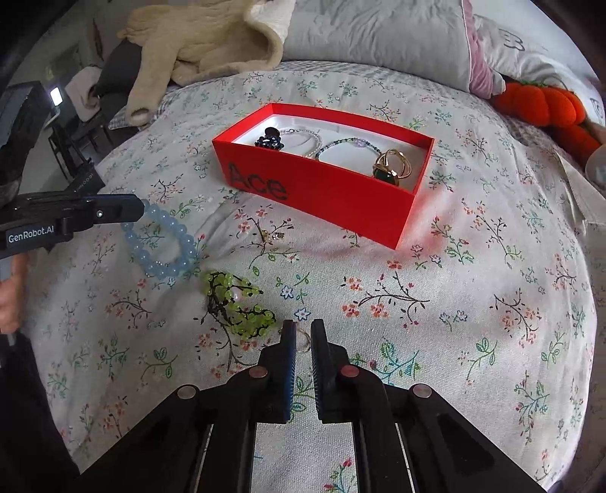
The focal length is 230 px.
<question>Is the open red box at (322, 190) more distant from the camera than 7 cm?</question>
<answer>Yes.</answer>
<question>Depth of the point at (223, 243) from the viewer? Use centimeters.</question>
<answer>18.6 cm.</answer>
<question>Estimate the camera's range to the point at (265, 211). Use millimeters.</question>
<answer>196 mm.</answer>
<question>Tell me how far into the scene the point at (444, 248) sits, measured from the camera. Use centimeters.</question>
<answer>15.8 cm.</answer>
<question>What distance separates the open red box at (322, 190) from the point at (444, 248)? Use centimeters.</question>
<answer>10.4 cm.</answer>
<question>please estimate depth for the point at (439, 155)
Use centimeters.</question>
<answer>24.8 cm.</answer>
